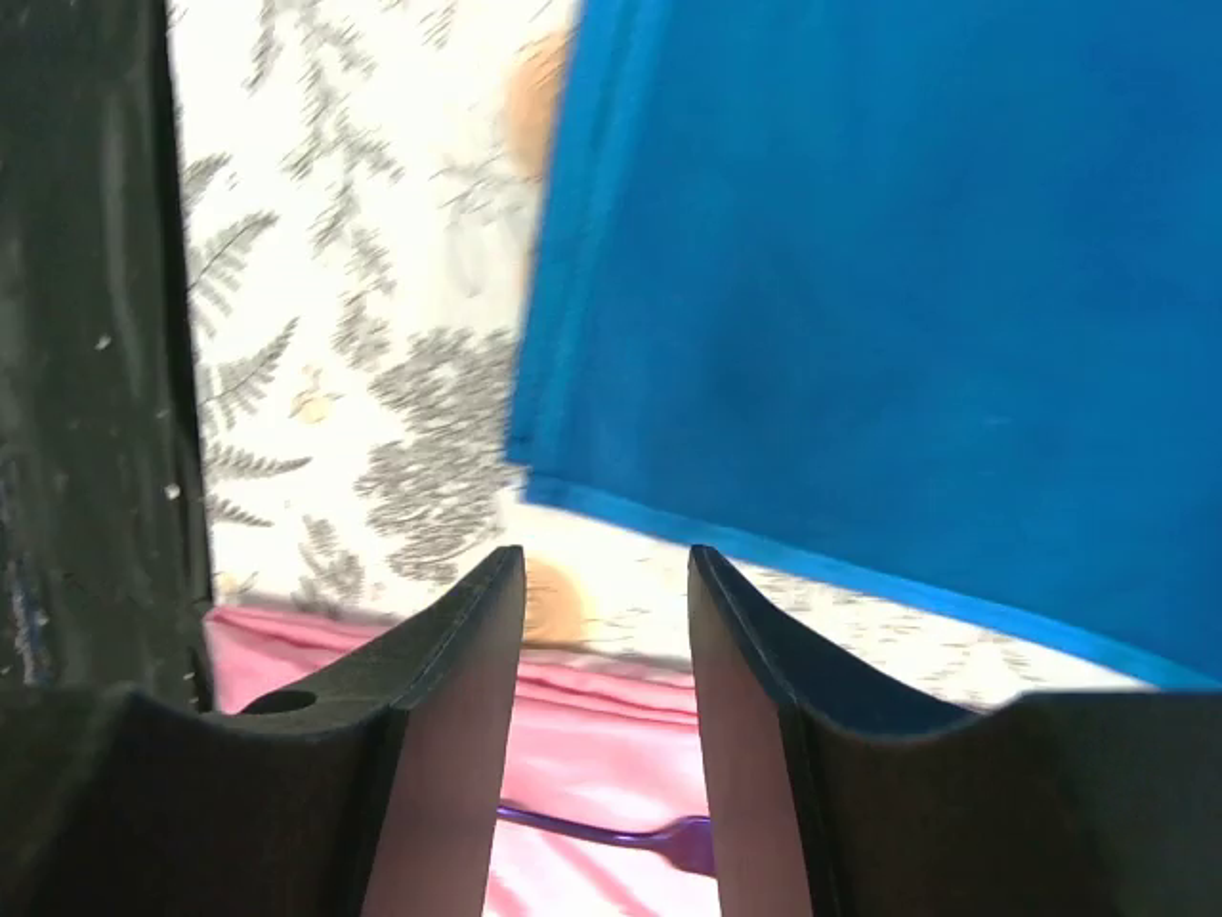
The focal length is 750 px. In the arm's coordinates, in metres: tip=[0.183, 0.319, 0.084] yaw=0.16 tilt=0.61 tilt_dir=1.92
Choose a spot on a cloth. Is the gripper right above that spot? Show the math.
Cloth: pixel (875, 325)
Spot straight below the gripper: (640, 466)
Offset right in the picture ≈ 0.061 m
Offset up in the picture ≈ 0.042 m
Picture right, in the arm's axes = (cos(yaw), sin(yaw)) = (cos(0.16), sin(0.16)) = (0.987, 0.159)
Picture up, in the arm's axes = (-sin(yaw), cos(yaw)) = (-0.159, 0.987)
Move = offset right * picture right + offset up * picture up = 0.061 * (0.987, 0.159) + 0.042 * (-0.159, 0.987) = (0.054, 0.051) m
New position = tip + move = (0.183, 0.319) + (0.054, 0.051) = (0.237, 0.370) m
Distance to move = sqrt(0.054^2 + 0.051^2) = 0.074 m
Lined up (within 0.02 m)? 0.074 >= 0.02, so no
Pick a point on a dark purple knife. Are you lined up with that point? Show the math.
Dark purple knife: pixel (684, 841)
Spot straight below the gripper: (640, 466)
Offset right in the picture ≈ 0.016 m
Offset up in the picture ≈ -0.130 m
Picture right, in the arm's axes = (cos(yaw), sin(yaw)) = (cos(0.16), sin(0.16)) = (0.987, 0.159)
Picture up, in the arm's axes = (-sin(yaw), cos(yaw)) = (-0.159, 0.987)
Move = offset right * picture right + offset up * picture up = 0.016 * (0.987, 0.159) + (-0.130) * (-0.159, 0.987) = (0.036, -0.126) m
New position = tip + move = (0.183, 0.319) + (0.036, -0.126) = (0.219, 0.193) m
Distance to move = sqrt(0.036^2 + (-0.126)^2) = 0.131 m
Lined up (within 0.02 m)? 0.131 >= 0.02, so no
